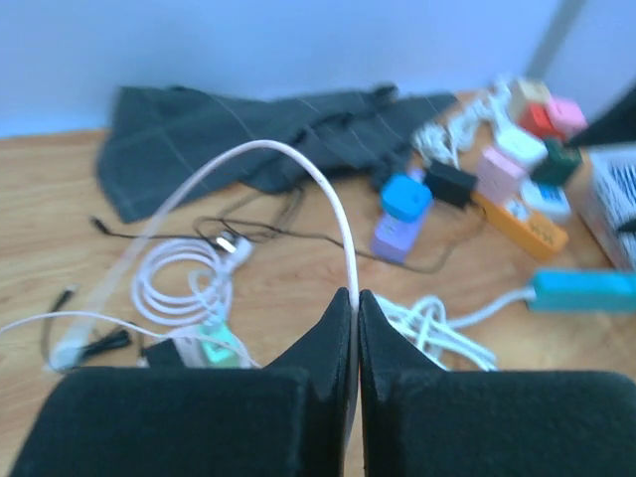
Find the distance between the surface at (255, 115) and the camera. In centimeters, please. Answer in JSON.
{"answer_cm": 63.3}
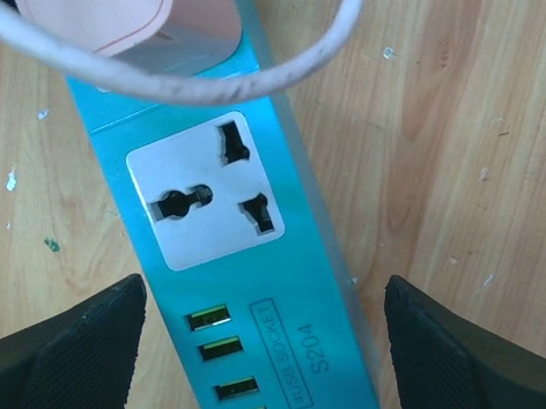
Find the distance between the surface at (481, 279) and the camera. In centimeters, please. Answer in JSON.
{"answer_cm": 15.1}
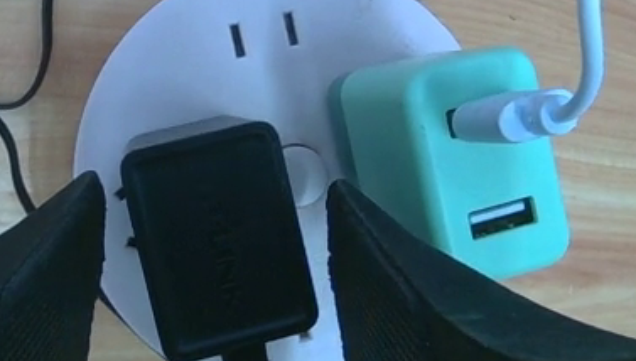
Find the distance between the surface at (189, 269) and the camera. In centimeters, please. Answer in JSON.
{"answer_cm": 11.5}
